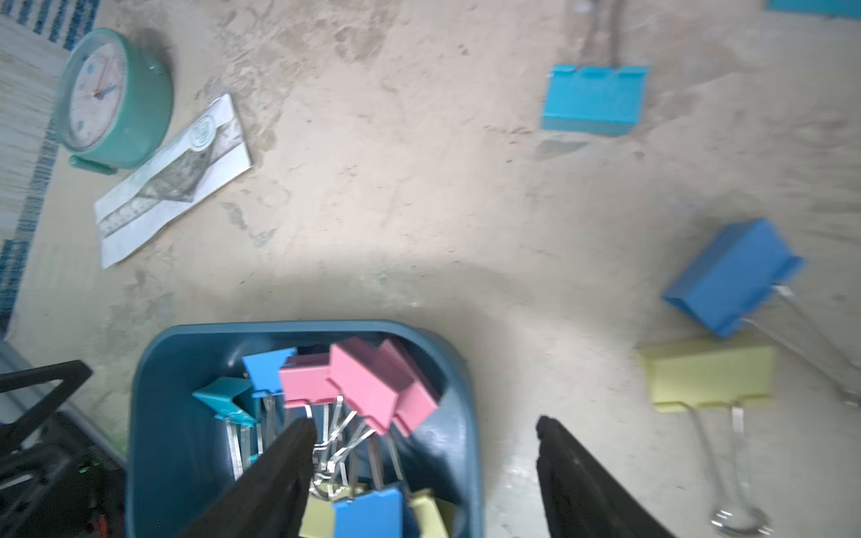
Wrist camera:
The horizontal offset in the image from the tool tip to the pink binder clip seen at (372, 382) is 3.3 centimetres to the left.
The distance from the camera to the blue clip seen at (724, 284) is 15.4 centimetres.
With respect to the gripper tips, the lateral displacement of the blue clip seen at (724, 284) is 15.2 centimetres to the right.
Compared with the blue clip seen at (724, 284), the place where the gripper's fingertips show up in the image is lower.
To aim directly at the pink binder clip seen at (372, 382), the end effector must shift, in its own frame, down.
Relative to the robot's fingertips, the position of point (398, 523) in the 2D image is lower.
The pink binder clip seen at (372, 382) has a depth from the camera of 18.0 centimetres.
